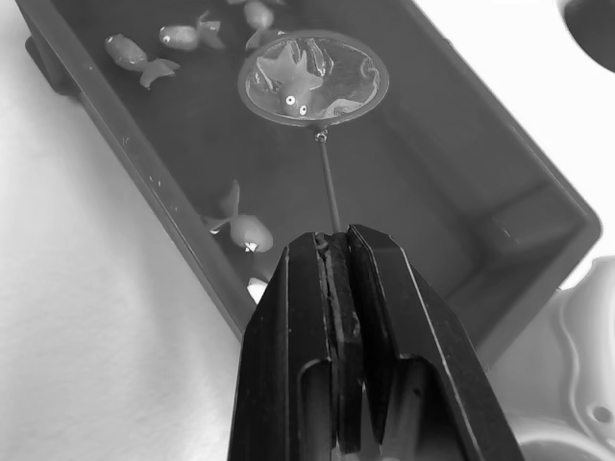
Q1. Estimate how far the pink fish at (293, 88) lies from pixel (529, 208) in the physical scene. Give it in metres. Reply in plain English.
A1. Taking depth into account, pixel (529, 208) and the pink fish at (293, 88) are 0.151 m apart.

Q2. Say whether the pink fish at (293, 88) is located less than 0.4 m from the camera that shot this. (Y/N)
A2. Y

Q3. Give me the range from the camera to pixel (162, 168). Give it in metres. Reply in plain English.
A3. Pixel (162, 168) appears at a camera distance of 0.145 m.

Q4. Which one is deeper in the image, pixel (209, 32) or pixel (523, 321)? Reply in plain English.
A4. Looking at pixel (523, 321) and pixel (209, 32), the one further back is pixel (209, 32).

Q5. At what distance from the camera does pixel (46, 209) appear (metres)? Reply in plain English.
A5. The distance between the lens and pixel (46, 209) is 0.186 m.

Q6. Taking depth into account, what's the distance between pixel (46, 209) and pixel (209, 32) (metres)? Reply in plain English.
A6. The vector from pixel (46, 209) to pixel (209, 32) has a length of 0.138 m.

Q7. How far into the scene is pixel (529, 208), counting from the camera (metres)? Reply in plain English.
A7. The z-distance from the camera to pixel (529, 208) is 0.216 m.

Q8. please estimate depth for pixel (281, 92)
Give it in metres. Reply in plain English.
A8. From the viewpoint of this photo, pixel (281, 92) is 0.185 m away.

